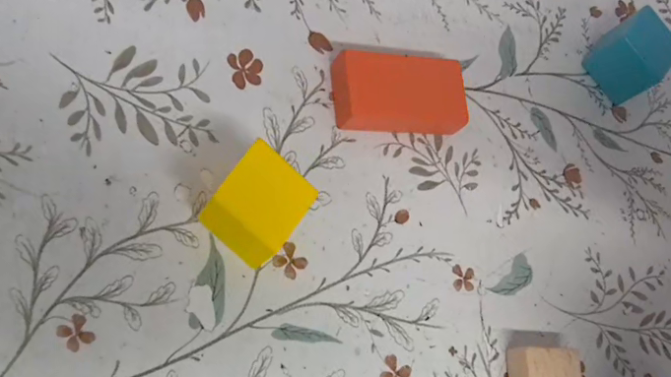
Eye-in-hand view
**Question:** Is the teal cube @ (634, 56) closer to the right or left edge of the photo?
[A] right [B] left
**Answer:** [A] right

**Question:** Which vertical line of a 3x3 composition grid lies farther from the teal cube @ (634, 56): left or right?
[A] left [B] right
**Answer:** [A] left

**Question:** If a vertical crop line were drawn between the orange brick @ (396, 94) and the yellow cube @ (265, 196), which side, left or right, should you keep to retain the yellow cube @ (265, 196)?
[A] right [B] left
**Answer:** [B] left

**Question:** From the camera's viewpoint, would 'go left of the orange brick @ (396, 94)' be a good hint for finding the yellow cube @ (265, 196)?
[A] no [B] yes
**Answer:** [B] yes

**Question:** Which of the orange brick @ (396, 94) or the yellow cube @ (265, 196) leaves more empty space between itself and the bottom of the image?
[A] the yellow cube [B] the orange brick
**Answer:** [B] the orange brick

